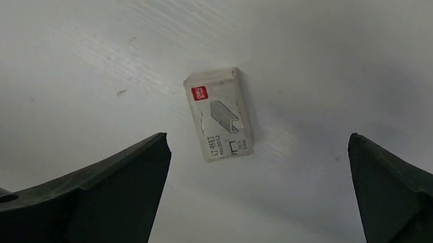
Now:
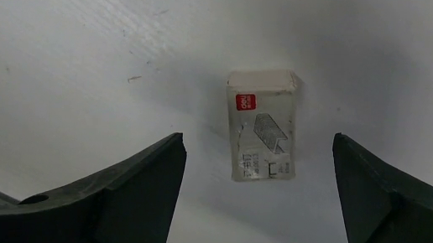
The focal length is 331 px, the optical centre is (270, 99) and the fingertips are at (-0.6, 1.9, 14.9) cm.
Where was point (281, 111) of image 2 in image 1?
[228, 96]
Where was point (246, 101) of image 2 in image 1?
[199, 92]
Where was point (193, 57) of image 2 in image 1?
[160, 68]
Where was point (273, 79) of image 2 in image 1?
[218, 73]
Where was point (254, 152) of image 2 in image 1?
[216, 134]
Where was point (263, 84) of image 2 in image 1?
[211, 77]
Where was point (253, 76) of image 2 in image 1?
[205, 74]
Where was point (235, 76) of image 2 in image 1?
[192, 76]
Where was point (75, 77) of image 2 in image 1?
[78, 98]
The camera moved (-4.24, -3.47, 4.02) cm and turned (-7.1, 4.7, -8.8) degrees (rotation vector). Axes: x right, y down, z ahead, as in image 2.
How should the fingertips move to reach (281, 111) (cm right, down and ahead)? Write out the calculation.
Same point in image 1: (228, 96)
Lens distortion: small
With the camera's turn undone = (228, 96) rotated by (7.1, -4.7, 8.8) degrees = (204, 46)
Disparity in x = 204 − 281 = -77 px
Pixels from centre = 204 − 270 = -66 px
Depth = (focal length × move right − pixels from centre × move ahead) ÷ disparity = (331 × (-4.24) − (-66) × 4.02) ÷ (-77) = (-1403.44 − (-265.32)) ÷ (-77) = -1138.12 ÷ (-77) = 14.8 cm
Right of the camera = (x − centre x) × depth ÷ focal length = (281 − 270) × 14.8 ÷ 331 = 0.5 cm
Down from the camera = (y − centre y) × depth ÷ focal length = (111 − 99) × 14.8 ÷ 331 = 0.5 cm
Offset = (right, down, depth) − fingertips = (0.5, 0.5, 14.8) − (-0.6, 1.9, 14.9) = (1.1, -1.4, -0.1) cm
Between the fingers? maybe
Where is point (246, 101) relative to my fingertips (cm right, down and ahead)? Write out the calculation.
Same point in image 1: (199, 92)
Lens distortion: small
With the camera's turn undone = (199, 92) rotated by (7.1, -4.7, 8.8) degrees = (174, 37)
Disparity in x = 174 − 246 = -72 px
Pixels from centre = 174 − 270 = -96 px
Depth = (focal length × move right − pixels from centre × move ahead) ÷ disparity = (331 × (-4.24) − (-96) × 4.02) ÷ (-72) = (-1403.44 − (-385.92)) ÷ (-72) = -1017.52 ÷ (-72) = 14.1 cm
Right of the camera = (x − centre x) × depth ÷ focal length = (246 − 270) × 14.1 ÷ 331 = -1.0 cm
Down from the camera = (y − centre y) × depth ÷ focal length = (101 − 99) × 14.1 ÷ 331 = 0.1 cm
Offset = (right, down, depth) − fingertips = (-1.0, 0.1, 14.1) − (-0.6, 1.9, 14.9) = (-0.4, -1.8, -0.8) cm
Between the fingers? no
